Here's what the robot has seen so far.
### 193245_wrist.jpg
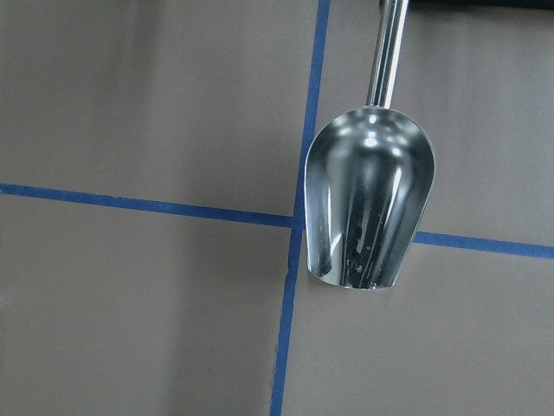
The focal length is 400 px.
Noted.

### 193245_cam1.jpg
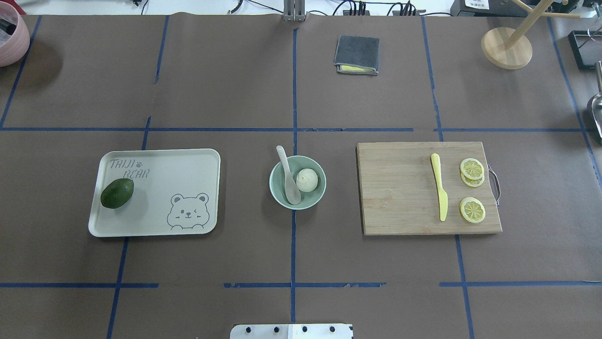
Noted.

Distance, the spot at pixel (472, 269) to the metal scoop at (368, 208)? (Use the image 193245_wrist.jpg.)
4.1in

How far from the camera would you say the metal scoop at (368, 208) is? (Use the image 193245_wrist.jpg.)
12.4in

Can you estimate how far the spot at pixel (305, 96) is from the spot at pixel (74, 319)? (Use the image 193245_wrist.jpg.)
11.6in

